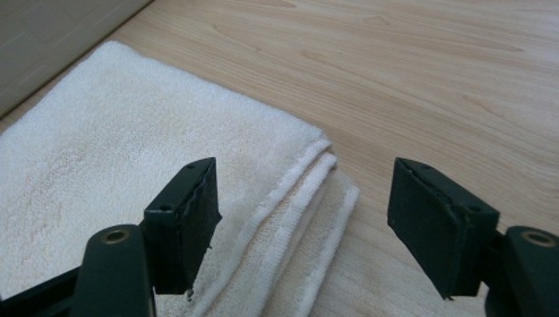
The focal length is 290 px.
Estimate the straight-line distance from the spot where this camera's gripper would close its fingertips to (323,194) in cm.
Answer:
2.0

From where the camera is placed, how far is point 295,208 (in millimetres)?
109

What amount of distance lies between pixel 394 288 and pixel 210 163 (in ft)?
0.335

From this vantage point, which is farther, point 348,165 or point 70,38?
point 70,38

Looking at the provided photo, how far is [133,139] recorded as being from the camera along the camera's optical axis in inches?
5.21

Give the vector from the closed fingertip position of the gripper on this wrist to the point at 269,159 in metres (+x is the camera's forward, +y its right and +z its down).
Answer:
(0.005, -0.013, -0.006)

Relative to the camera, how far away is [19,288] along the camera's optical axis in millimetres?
94

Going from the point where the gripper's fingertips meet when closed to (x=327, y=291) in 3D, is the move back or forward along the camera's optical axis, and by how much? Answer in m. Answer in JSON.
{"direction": "forward", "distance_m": 0.020}

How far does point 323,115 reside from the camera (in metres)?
0.186

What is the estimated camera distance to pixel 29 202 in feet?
0.389

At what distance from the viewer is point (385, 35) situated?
220 millimetres

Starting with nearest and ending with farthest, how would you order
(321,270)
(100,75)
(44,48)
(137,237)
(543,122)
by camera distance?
(137,237), (321,270), (100,75), (543,122), (44,48)

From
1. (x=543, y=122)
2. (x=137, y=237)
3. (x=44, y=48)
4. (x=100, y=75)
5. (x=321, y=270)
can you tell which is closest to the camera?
(x=137, y=237)

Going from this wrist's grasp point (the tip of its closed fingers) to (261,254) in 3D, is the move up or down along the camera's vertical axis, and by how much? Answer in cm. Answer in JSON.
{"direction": "down", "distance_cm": 2.8}

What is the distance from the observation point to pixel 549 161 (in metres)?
0.152

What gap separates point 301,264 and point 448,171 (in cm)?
9.9

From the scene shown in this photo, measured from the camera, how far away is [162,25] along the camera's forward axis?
26.4cm

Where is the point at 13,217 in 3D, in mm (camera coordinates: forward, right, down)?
(116, -108, 24)

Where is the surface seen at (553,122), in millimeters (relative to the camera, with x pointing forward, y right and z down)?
(164, 158, -21)

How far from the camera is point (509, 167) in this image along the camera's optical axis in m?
0.153

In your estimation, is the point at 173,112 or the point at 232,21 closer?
the point at 173,112

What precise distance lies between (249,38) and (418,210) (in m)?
0.204

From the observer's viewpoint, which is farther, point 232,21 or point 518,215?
point 232,21

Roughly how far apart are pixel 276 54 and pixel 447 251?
0.190 m

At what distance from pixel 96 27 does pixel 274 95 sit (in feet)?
0.595

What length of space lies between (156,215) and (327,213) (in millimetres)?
81

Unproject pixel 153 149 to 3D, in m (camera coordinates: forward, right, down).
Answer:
(0.131, -0.058, -0.004)
